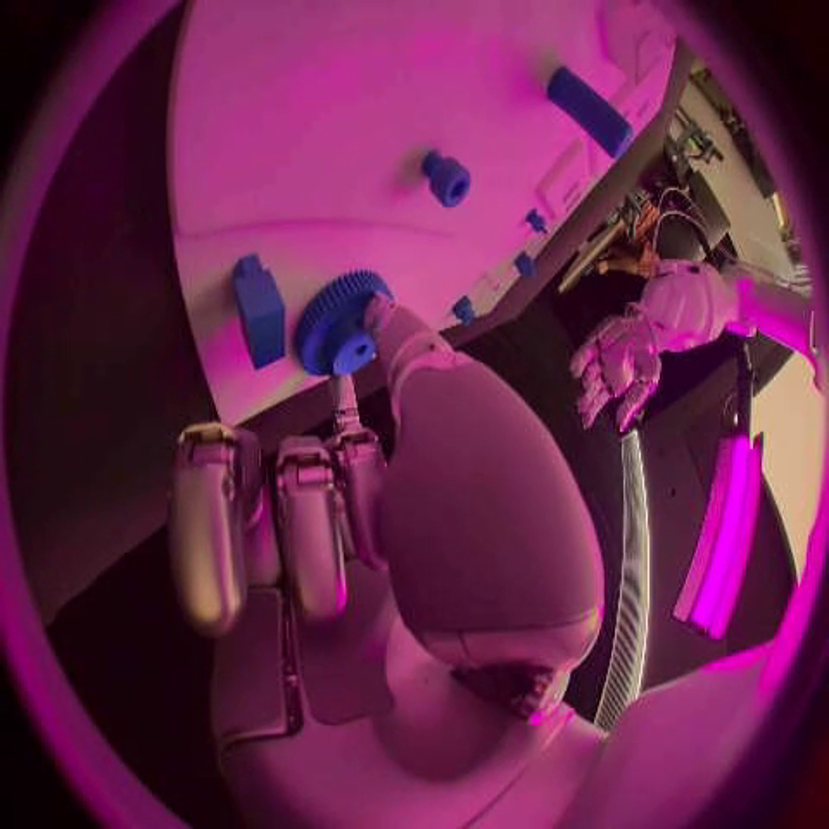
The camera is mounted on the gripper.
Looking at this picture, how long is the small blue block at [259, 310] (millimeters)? About 31 mm, I think.
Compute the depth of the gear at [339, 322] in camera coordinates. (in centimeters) Roughly 11 cm.
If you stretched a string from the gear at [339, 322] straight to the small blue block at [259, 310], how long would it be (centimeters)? Close to 5 cm.
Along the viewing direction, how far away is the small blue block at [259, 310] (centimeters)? I'd estimate 6 cm.
